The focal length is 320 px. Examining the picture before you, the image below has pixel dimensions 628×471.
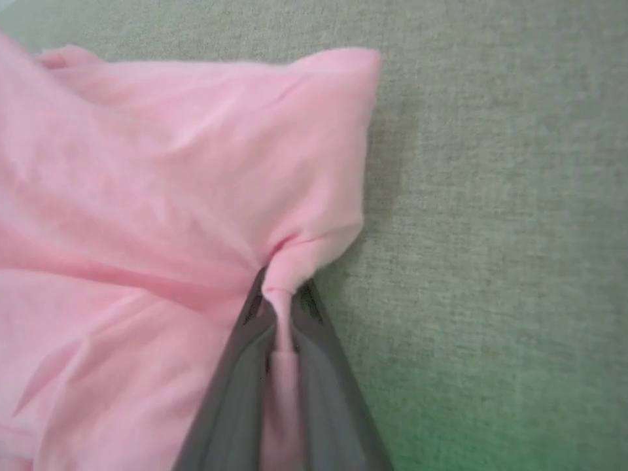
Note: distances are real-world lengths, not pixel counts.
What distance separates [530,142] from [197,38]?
146 millimetres

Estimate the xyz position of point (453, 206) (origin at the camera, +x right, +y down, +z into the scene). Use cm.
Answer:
(3.9, -0.8, 9.4)

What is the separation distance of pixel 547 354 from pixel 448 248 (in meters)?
0.033

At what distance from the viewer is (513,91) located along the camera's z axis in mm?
98

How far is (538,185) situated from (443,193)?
0.023 metres

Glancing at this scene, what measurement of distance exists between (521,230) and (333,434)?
0.226 ft

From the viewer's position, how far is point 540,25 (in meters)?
0.102

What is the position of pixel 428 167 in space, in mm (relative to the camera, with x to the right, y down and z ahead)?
(33, -20, 98)

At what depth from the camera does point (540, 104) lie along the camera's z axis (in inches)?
3.73

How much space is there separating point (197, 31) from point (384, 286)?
0.151 m

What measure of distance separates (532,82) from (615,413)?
88mm

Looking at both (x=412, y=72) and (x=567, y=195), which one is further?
(x=412, y=72)

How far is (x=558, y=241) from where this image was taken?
0.085 metres

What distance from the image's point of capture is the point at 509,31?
0.104m

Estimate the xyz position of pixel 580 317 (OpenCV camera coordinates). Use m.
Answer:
(0.063, 0.019, 0.080)

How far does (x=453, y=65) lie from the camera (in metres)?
0.106

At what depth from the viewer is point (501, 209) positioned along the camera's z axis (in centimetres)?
9.0

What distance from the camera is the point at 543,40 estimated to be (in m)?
0.101

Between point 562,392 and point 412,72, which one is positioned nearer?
point 562,392

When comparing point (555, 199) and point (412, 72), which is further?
point (412, 72)

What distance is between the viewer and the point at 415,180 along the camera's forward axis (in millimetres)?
98
